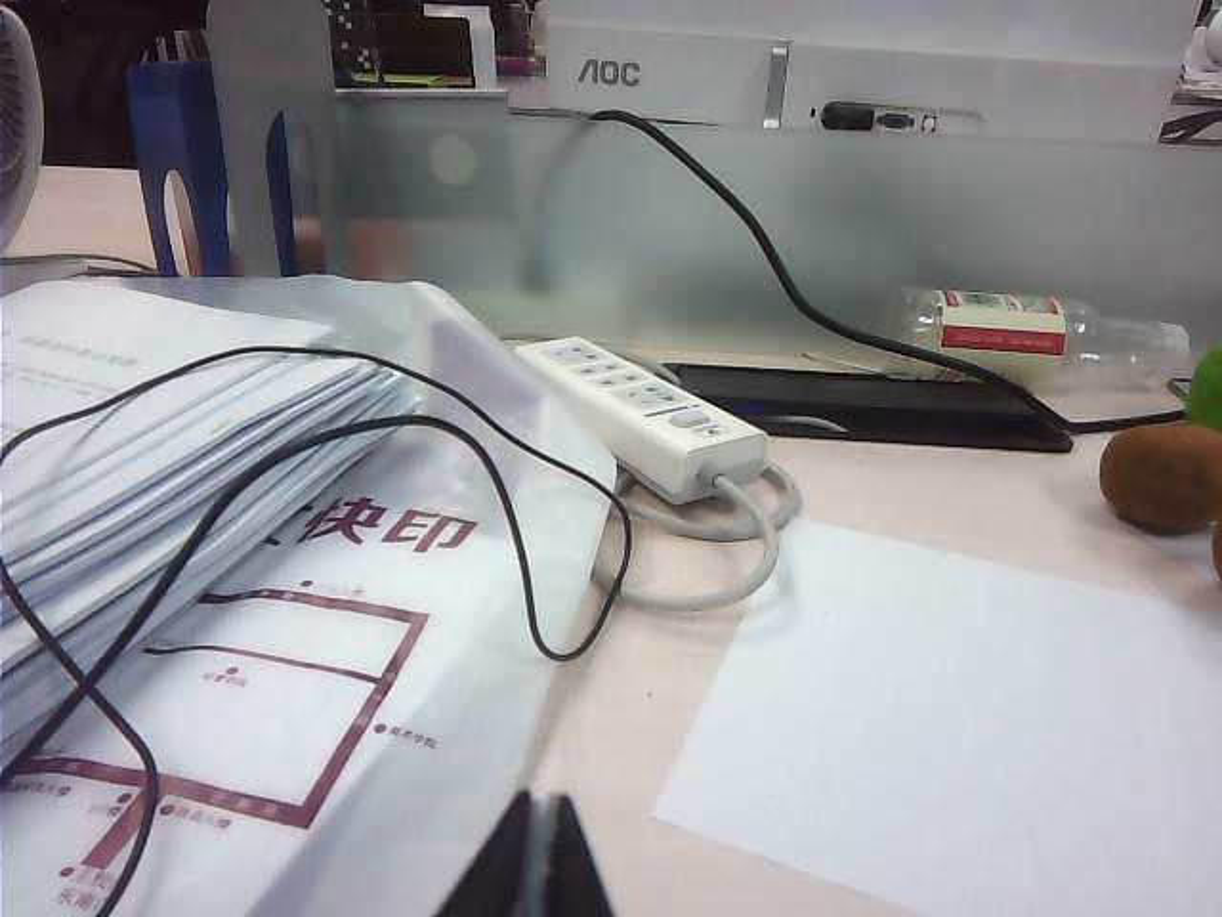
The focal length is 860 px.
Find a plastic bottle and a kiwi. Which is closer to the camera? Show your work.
Plastic bottle: pixel (1045, 342), depth: about 59.3 cm
Kiwi: pixel (1159, 469), depth: about 43.9 cm
Comparison: 43.9 < 59.3
Closer to the camera: kiwi
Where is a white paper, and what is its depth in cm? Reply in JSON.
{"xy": [944, 734], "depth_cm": 32.7}
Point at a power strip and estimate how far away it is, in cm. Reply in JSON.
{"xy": [676, 440], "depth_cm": 44.2}
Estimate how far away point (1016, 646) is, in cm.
37.3
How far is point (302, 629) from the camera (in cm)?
32.2
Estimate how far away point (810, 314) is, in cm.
53.9
